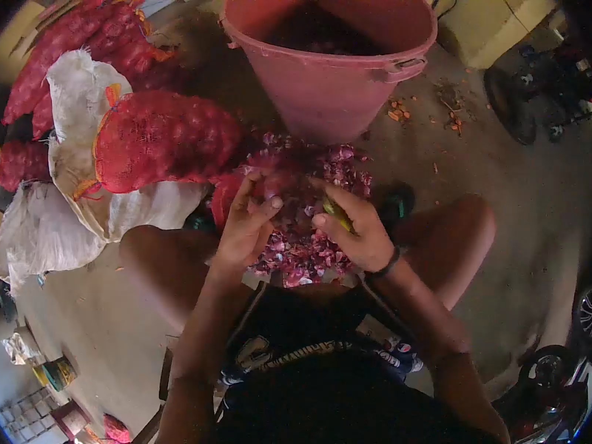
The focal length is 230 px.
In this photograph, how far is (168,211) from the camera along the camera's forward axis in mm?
698

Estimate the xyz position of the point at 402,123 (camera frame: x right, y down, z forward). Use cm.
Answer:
(44.5, -41.3, 82.1)

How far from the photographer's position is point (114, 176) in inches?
14.43

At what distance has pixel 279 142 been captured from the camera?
2.711 ft

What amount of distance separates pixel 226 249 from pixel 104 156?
0.35m

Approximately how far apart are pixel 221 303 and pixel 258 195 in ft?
0.55

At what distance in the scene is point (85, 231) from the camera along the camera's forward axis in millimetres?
764

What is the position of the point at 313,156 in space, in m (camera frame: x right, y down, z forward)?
(0.060, -0.220, 0.750)

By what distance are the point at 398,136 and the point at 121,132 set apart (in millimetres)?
928

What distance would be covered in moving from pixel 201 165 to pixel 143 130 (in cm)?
21.0

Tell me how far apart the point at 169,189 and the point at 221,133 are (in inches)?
10.23

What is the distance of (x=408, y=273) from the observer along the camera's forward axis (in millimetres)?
279

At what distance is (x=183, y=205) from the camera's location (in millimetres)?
763

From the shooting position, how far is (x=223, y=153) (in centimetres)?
60.9

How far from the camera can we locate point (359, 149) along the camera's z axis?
2.679 feet

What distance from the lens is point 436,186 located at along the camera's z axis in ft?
2.64

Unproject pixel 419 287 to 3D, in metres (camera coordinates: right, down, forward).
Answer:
(0.174, 0.090, 0.277)
